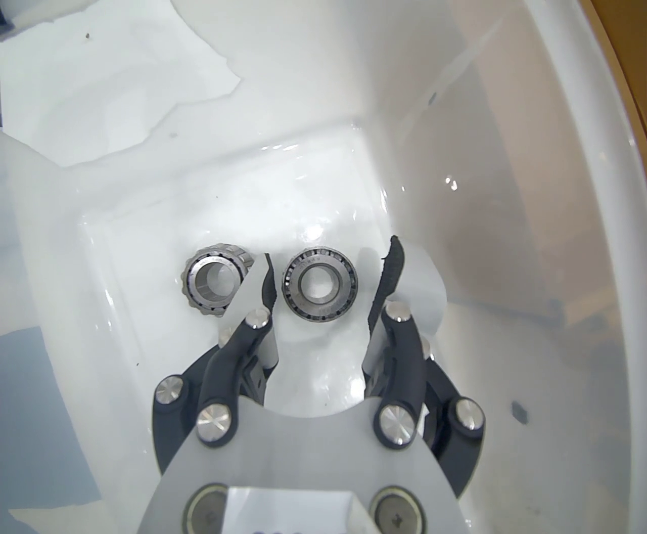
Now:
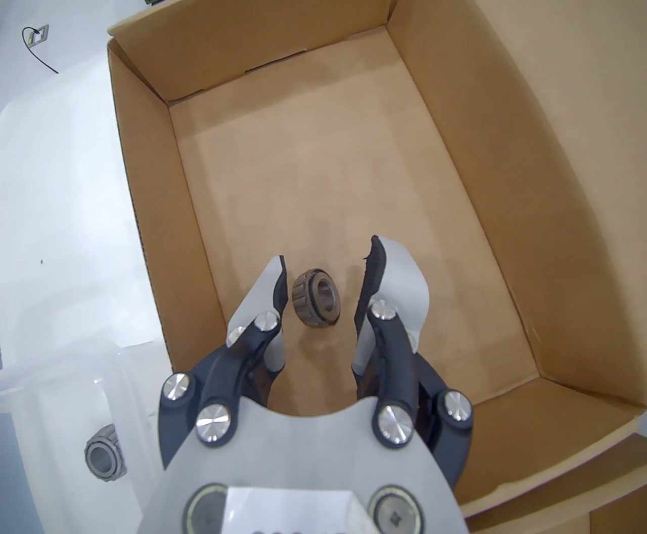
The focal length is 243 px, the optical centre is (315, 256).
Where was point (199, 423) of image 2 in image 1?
on the gripper
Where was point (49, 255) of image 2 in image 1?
[101, 25]
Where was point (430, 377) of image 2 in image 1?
on the gripper
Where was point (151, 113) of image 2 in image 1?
out of view
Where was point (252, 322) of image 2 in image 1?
on the gripper
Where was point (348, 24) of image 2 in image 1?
out of view
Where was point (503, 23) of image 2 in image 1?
out of view
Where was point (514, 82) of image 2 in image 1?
out of view
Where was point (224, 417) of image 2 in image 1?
on the gripper
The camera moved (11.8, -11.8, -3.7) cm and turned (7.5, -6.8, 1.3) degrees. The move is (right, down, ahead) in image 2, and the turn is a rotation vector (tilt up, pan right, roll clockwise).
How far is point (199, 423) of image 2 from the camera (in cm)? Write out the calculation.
In image 1: it moves with the camera, so can't triangulate
Estimated depth: about 5.6 cm
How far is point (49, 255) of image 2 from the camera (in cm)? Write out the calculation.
In image 1: (101, 25)
Lens distortion: too large to triangulate
Estimated depth: about 19.9 cm
